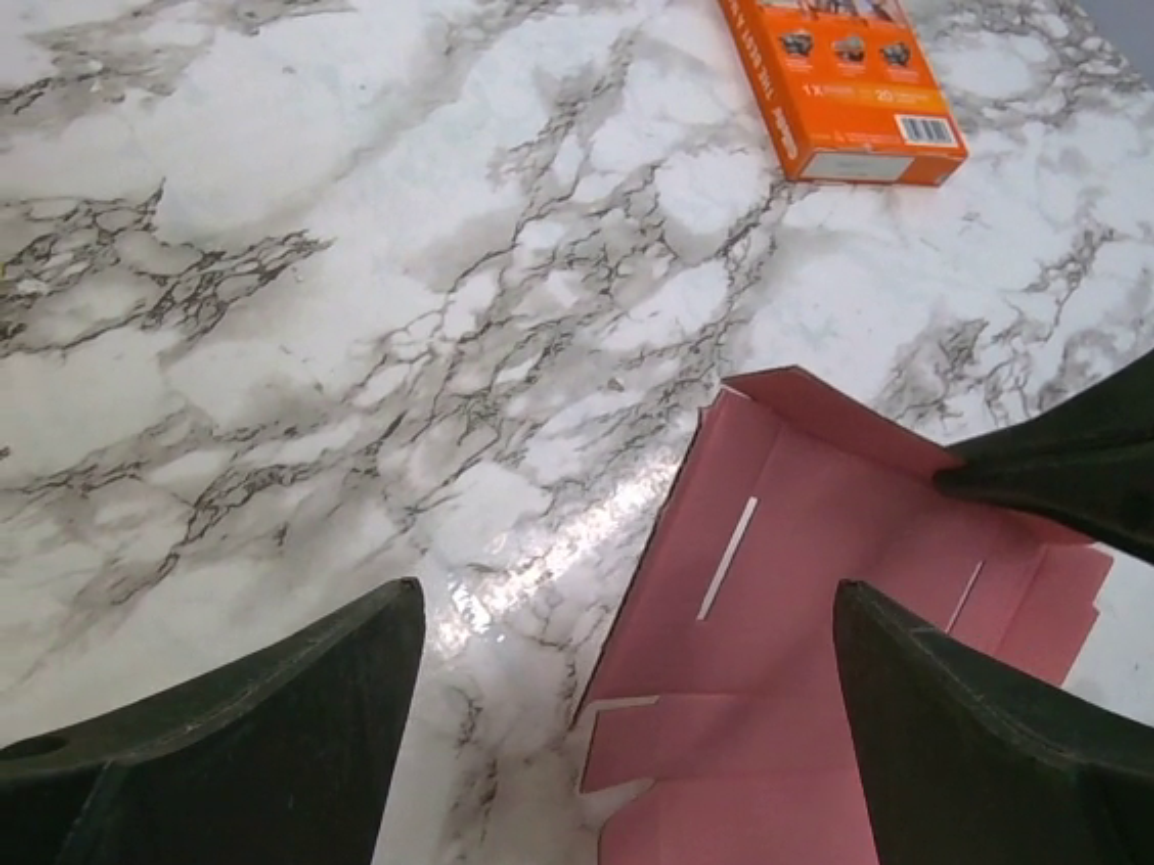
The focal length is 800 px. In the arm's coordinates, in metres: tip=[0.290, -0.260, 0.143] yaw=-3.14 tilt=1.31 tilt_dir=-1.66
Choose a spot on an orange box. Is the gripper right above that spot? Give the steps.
Orange box: pixel (852, 103)
Where the gripper would land: (512, 710)
Error right in the image: about 0.137 m
Error up in the image: about 0.292 m
Image right, in the arm's axes = (cos(yaw), sin(yaw)) = (cos(-3.14), sin(-3.14)) = (-1.000, -0.002)
Image up, in the arm's axes = (-sin(yaw), cos(yaw)) = (0.002, -1.000)
Move = error right * image right + error up * image up = 0.137 * (-1.000, -0.002) + 0.292 * (0.002, -1.000) = (-0.136, -0.292) m
New position = tip + move = (0.290, -0.260) + (-0.136, -0.292) = (0.154, -0.552) m
Distance to move = sqrt((-0.136)^2 + (-0.292)^2) = 0.322 m
Lined up (within 0.02 m)? 0.322 >= 0.02, so no
